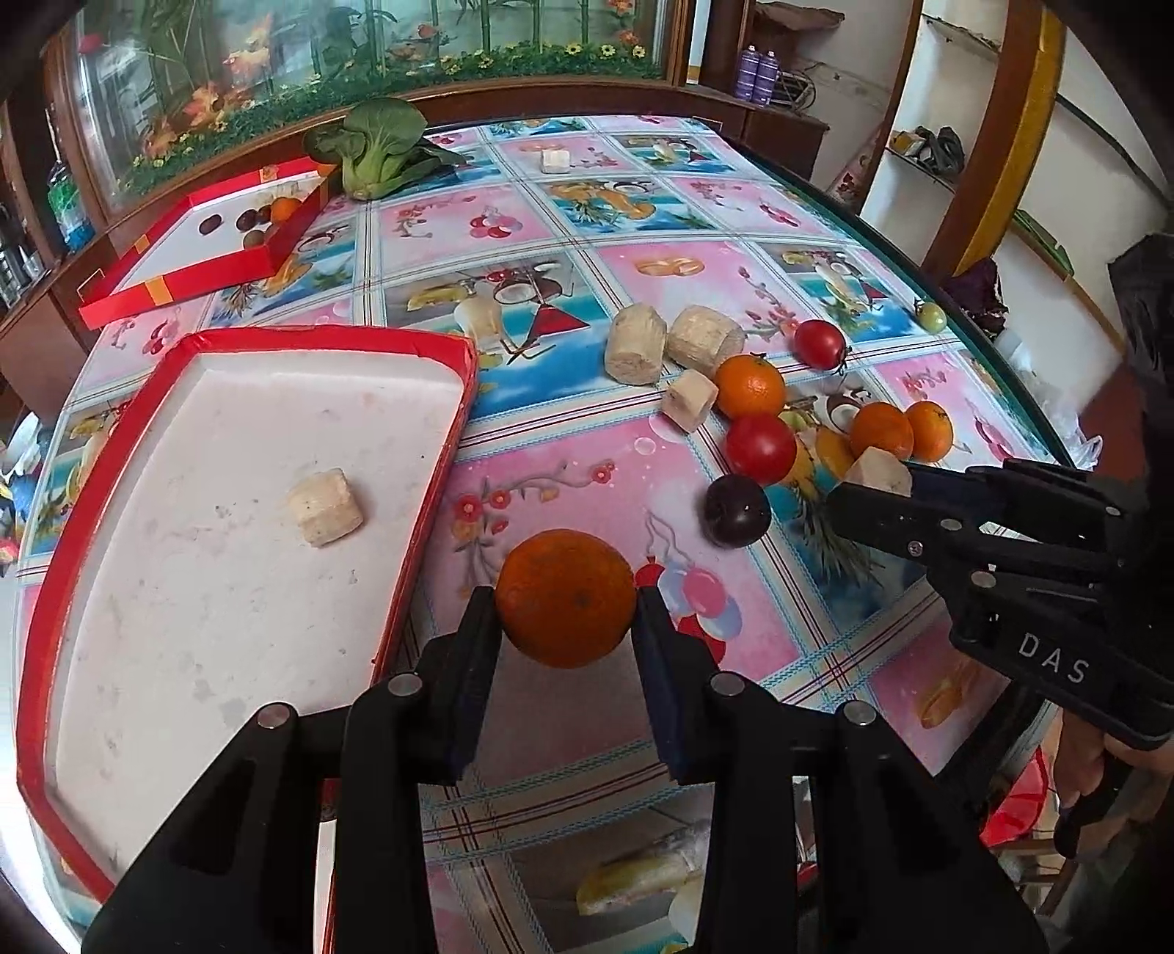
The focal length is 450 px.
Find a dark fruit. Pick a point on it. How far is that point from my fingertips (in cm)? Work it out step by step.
Where the fingertips would meet: at (564, 599), depth: about 13.1 cm
Dark fruit: at (735, 511), depth: about 15.7 cm
Ahead = object depth - fingertip depth = 15.7 - 13.1 = 2.6 cm
Right of the fingertips: about 6.2 cm
Down from the fingertips: about -2.4 cm
Distance = sqrt(ahead^2 + right^2 + down^2) = sqrt(2.6^2 + 6.2^2 + (-2.4)^2) = 7.1 cm
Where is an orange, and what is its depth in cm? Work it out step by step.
Location: (564, 594)
Edges: (499, 576), (631, 620)
Span in the image = sqrt((631 - 499)^2 + (620 - 576)^2) = 139 px
Physical span: about 3.4 cm
Distance from the camera = focal length * physical span / span in the image = 450 * 3.4 / 139 = 11.0 cm
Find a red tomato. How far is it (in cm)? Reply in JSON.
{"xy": [760, 445], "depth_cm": 17.0}
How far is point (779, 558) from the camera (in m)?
0.17
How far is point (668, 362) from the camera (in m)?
0.23
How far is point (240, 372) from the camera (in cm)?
21.1
